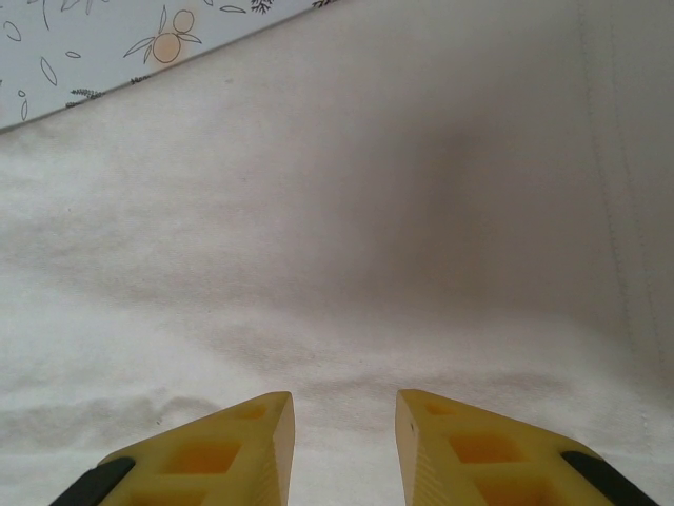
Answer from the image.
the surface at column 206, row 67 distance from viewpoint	14.3 centimeters
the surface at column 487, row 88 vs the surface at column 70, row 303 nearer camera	The surface at column 487, row 88
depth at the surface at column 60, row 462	17.4 centimeters
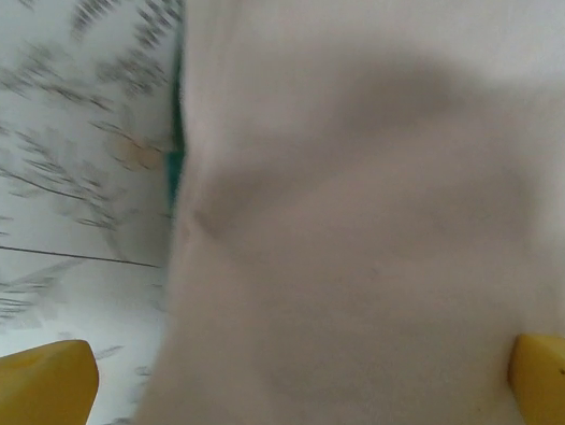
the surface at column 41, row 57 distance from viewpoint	14.0 centimeters
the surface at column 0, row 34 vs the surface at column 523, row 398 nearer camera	The surface at column 523, row 398
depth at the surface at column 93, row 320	14.2 centimeters
